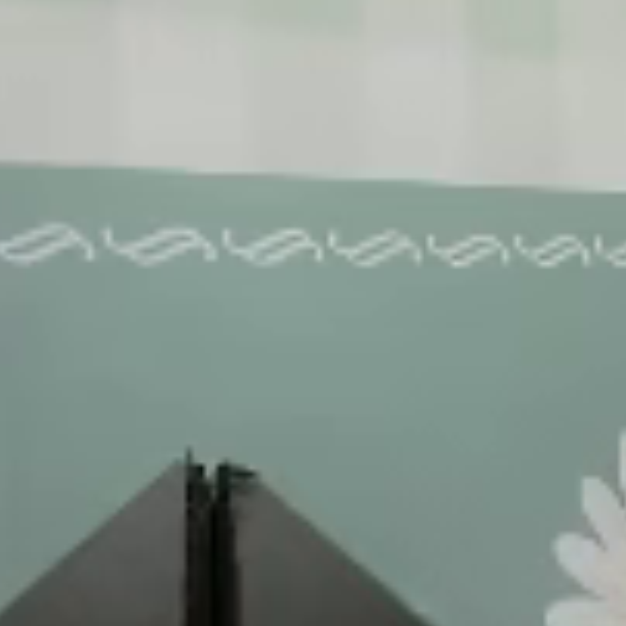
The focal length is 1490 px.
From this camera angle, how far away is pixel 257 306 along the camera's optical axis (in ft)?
1.266

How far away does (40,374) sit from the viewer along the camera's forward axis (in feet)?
1.141

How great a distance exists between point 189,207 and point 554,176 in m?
0.131

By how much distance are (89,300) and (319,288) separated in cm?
6.9

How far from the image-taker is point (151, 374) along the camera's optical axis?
0.366m

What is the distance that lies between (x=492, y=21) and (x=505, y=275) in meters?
0.075

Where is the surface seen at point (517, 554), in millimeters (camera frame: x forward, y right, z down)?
(435, 59, 70)

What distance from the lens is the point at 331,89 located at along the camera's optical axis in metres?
0.403

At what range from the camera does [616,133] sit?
1.540 ft

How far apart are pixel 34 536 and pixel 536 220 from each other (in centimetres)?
18.4

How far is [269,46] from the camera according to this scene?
391mm

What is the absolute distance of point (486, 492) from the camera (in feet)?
1.410

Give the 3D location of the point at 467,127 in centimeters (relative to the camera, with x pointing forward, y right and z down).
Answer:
(43.3, 4.5, -5.4)

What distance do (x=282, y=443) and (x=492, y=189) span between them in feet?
0.344

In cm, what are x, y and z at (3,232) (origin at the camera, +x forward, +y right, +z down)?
(34.3, -7.2, -1.9)

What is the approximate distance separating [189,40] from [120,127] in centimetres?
3.1

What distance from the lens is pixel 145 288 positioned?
36.6cm

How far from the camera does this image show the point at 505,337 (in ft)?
1.436
